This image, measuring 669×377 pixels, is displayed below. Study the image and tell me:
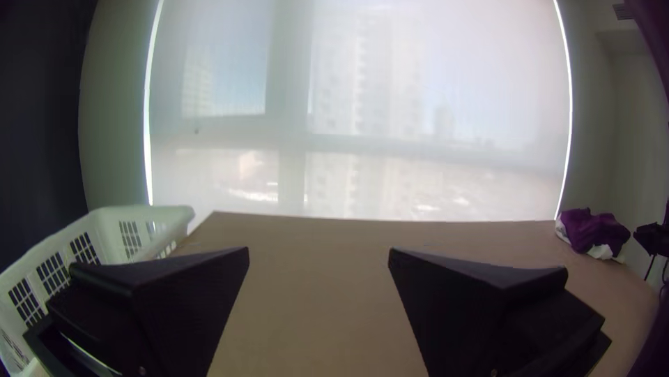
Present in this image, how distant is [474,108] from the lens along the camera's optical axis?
0.682 metres

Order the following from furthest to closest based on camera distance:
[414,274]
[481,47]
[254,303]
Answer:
[481,47] → [254,303] → [414,274]

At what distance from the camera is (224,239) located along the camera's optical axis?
0.426 m

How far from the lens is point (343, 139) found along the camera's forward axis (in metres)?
0.736

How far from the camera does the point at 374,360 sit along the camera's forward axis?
19.6 centimetres

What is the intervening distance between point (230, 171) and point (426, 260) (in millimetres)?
771

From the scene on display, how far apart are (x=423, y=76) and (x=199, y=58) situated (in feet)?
2.448

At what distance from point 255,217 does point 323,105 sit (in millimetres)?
400

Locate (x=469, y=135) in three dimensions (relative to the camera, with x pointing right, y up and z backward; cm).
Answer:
(53.8, 20.6, -71.3)

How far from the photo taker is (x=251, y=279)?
0.320 metres

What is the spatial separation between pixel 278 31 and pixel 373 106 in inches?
15.38

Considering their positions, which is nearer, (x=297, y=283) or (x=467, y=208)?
(x=297, y=283)

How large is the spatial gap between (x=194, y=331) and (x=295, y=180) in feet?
2.360

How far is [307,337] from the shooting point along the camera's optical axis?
0.744 ft

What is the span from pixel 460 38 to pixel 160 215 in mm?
1080

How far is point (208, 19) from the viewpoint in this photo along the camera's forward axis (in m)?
0.603

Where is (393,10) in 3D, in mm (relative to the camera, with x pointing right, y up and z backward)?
(250, 601, -597)

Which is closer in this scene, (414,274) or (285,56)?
(414,274)

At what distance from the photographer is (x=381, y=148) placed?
2.428 feet

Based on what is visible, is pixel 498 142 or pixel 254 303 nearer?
pixel 254 303

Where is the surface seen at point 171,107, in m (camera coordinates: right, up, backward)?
(-0.517, 0.303, -0.696)

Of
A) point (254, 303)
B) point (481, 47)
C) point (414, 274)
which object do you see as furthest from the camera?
point (481, 47)

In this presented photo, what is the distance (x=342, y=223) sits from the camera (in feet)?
1.738
